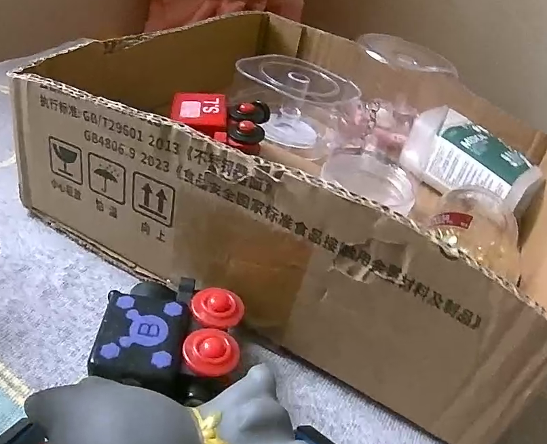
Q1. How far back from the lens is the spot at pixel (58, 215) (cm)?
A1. Estimated at 22.9 cm.

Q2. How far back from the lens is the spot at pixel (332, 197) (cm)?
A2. Estimated at 15.8 cm.

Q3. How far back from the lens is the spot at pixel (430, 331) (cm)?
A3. Estimated at 16.2 cm.

